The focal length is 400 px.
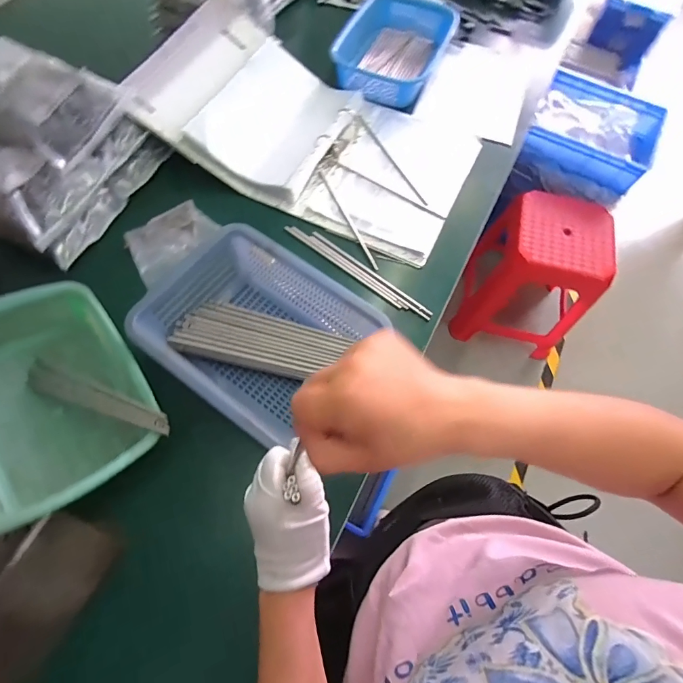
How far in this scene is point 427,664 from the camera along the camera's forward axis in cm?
25.7

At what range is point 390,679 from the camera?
11.10 inches

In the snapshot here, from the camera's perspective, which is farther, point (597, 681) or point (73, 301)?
point (73, 301)

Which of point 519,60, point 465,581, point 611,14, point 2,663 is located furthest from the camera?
point 611,14

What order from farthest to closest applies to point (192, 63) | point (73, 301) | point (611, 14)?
point (611, 14) > point (192, 63) > point (73, 301)

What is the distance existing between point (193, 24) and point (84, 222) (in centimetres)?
41.8

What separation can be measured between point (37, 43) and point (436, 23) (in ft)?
2.77

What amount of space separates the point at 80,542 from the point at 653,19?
2359 millimetres

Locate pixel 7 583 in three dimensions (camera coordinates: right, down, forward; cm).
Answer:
(-36.8, 26.6, 43.1)

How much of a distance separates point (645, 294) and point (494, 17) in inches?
53.57

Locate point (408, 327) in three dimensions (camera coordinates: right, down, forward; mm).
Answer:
(107, -22, 641)

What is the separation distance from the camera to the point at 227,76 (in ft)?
2.40

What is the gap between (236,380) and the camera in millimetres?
584

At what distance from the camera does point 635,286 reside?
1757 mm

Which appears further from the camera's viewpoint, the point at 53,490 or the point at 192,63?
the point at 192,63

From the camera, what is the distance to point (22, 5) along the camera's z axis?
2.559 feet

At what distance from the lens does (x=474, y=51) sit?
0.89 m

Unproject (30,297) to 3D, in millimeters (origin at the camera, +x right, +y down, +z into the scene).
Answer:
(-431, -62, 539)

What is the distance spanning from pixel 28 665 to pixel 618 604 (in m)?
0.56

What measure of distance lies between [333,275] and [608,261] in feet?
2.59

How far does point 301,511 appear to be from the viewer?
31.2cm

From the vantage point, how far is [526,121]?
0.81 m

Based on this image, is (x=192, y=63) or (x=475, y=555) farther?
(x=192, y=63)
